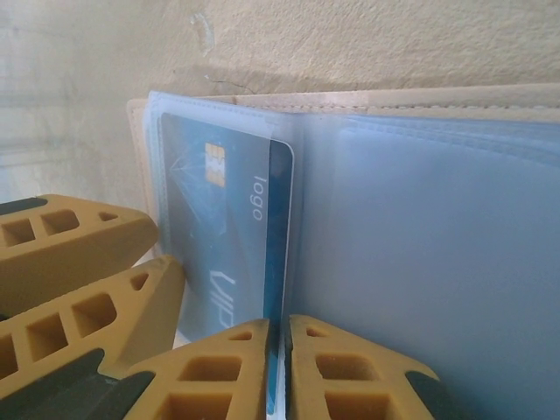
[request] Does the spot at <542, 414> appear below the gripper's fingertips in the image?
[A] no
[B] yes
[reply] B
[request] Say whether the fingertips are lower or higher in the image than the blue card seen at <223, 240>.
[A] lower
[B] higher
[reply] A
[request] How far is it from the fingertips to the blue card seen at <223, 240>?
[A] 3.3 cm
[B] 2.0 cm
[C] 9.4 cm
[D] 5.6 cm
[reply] A
